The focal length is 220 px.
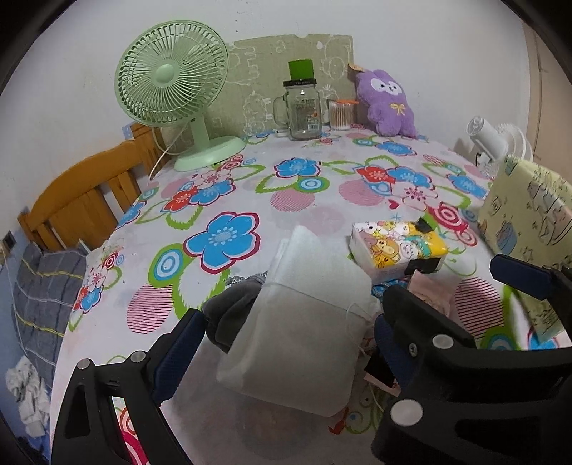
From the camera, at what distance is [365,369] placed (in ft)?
0.336

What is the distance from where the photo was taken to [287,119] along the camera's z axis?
0.418 metres

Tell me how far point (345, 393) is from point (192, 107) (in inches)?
17.34

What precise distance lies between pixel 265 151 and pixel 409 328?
0.424 metres

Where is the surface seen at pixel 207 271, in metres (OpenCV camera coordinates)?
(-0.074, 0.020, 0.192)

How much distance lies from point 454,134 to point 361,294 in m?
0.879

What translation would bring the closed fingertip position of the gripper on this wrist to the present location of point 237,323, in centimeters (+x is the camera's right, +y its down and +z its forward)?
(-2.6, 0.3, -2.3)

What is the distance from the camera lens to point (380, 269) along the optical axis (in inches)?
5.59

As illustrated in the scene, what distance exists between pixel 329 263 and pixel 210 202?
0.227 meters

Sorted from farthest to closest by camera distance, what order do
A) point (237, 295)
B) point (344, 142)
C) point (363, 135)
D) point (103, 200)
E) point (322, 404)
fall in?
point (103, 200)
point (363, 135)
point (344, 142)
point (237, 295)
point (322, 404)

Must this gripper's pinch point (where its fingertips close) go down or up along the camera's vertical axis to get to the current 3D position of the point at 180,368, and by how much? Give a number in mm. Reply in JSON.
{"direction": "down", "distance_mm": 17}

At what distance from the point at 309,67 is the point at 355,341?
48.4 cm

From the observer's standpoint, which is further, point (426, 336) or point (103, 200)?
point (103, 200)

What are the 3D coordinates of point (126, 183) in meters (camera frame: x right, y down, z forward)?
(-0.500, -0.206, 0.520)

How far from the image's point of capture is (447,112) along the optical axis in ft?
1.686

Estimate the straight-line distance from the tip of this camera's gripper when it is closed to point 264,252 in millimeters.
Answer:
81

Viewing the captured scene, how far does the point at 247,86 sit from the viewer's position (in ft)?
1.470

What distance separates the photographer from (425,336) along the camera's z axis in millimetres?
62

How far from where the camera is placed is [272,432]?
94 millimetres

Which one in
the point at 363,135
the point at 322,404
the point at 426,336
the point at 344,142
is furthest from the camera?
the point at 363,135

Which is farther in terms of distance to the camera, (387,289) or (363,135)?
(363,135)

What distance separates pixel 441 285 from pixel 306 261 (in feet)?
0.417

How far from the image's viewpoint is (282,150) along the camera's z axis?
40.2cm

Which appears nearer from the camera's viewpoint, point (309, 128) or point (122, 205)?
point (309, 128)

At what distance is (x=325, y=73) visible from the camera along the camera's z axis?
44.2 cm

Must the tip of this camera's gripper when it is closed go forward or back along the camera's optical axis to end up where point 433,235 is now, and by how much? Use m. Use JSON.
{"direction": "forward", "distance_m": 0.026}

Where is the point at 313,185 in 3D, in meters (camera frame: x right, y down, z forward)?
(0.034, -0.085, 0.282)
